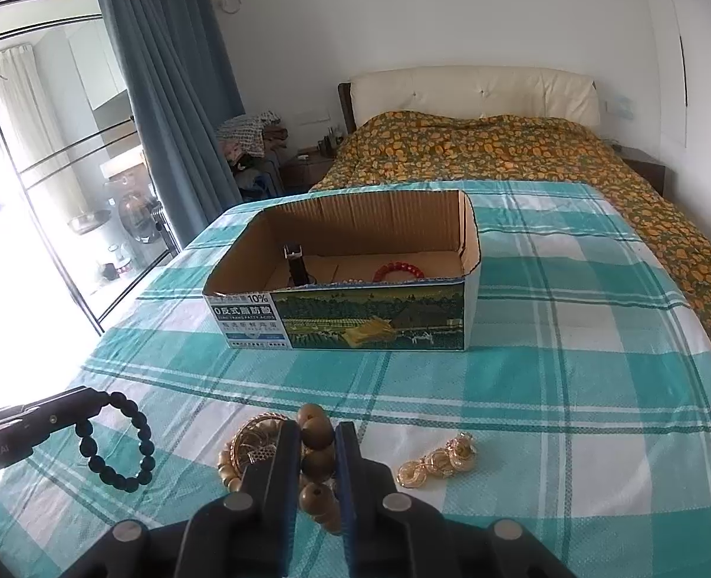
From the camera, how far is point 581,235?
490 millimetres

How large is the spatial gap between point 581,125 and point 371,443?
2.421 metres

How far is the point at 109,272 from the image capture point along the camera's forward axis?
2.632m

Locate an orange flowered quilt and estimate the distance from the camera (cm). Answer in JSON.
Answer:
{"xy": [528, 157], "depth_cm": 174.0}

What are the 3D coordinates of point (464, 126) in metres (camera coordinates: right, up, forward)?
(0.664, 0.976, 1.944)

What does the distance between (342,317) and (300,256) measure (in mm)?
117

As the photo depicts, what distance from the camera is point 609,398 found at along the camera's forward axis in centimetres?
26.0

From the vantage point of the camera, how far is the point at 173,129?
1.590 meters

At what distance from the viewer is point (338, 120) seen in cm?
242.4

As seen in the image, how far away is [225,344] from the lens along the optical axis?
42.1cm

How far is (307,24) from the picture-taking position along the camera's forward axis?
6.649ft

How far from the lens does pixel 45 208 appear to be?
83.36 inches

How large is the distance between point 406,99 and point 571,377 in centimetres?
220.9

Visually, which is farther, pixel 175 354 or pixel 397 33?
pixel 397 33

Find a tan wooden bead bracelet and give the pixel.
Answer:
(315, 463)

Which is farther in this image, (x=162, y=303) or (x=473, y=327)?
(x=162, y=303)

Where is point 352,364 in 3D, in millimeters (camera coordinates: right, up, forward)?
(-2, -76, 358)

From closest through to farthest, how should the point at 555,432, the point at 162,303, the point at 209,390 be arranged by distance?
the point at 555,432, the point at 209,390, the point at 162,303

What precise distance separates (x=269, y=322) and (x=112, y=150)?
9.083ft
